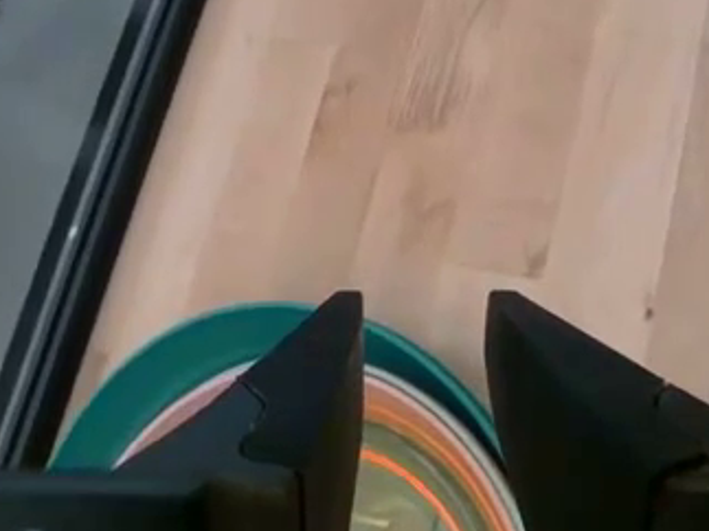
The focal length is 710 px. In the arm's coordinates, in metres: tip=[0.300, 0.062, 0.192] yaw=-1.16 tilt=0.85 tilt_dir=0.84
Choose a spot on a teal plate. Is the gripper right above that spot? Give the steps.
Teal plate: at (233, 334)
Spot straight below the gripper: (605, 442)
Offset right in the picture ≈ -0.154 m
Offset up in the picture ≈ 0.051 m
Picture right, in the arm's axes = (cos(yaw), sin(yaw)) = (cos(-1.16), sin(-1.16)) = (0.399, -0.917)
Picture up, in the arm's axes = (-sin(yaw), cos(yaw)) = (0.917, 0.399)
Move = offset right × picture right + offset up × picture up = -0.154 × (0.399, -0.917) + 0.051 × (0.917, 0.399) = (-0.015, 0.162) m
New position = tip + move = (0.300, 0.062) + (-0.015, 0.162) = (0.285, 0.224) m
Length of the move = √((-0.015)² + 0.162²) = 0.163 m
Lined up (within 0.02 m)? 0.163 ≥ 0.02, so no
